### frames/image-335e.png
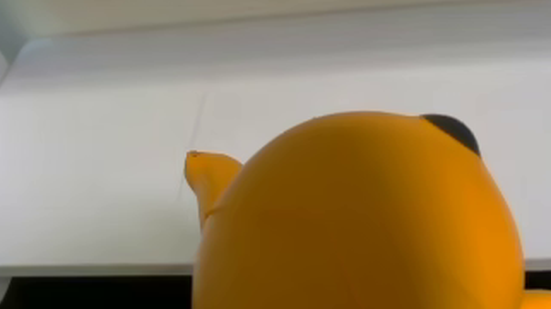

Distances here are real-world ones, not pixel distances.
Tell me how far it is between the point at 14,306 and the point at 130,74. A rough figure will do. roughly 18 centimetres
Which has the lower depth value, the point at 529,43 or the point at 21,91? the point at 529,43
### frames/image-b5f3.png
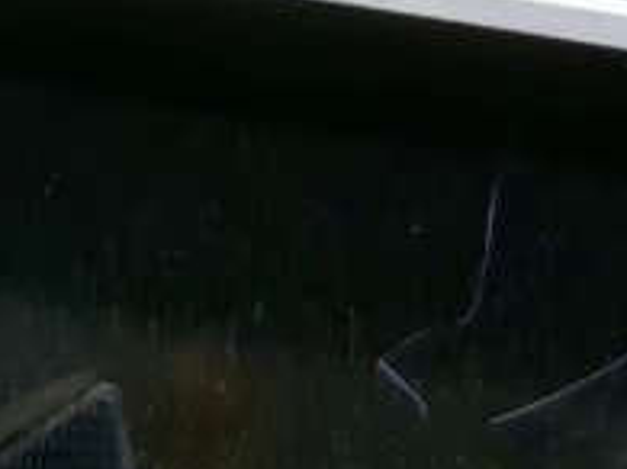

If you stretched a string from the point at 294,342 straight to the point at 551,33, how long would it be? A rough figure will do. roughly 12 centimetres
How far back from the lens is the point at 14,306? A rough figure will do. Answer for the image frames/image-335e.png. roughly 40 centimetres
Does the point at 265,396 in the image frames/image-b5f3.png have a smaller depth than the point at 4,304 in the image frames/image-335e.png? yes
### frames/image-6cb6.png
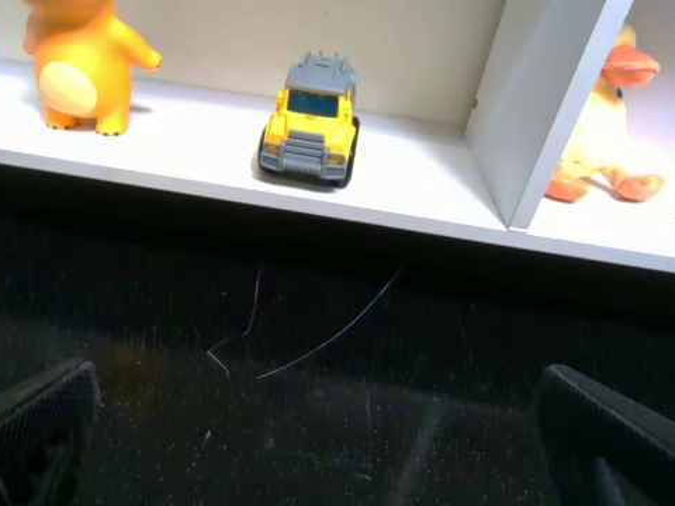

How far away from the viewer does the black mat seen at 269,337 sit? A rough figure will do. roughly 31 centimetres
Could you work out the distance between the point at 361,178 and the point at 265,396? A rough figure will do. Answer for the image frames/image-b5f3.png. roughly 10 centimetres
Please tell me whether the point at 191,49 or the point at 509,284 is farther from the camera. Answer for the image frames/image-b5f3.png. the point at 191,49
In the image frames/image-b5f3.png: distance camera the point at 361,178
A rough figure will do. roughly 37 centimetres
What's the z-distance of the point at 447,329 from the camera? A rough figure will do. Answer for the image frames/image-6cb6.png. roughly 35 centimetres
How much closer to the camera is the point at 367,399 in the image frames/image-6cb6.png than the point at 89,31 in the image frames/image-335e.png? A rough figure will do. 14 centimetres
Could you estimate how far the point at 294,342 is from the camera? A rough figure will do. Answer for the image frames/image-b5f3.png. roughly 32 centimetres
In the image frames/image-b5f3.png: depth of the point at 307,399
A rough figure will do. roughly 30 centimetres
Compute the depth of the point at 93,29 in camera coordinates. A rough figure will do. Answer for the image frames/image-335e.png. roughly 42 centimetres
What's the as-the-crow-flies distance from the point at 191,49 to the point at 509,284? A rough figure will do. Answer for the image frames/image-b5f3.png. roughly 18 centimetres
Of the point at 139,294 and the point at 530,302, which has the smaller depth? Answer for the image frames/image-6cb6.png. the point at 139,294
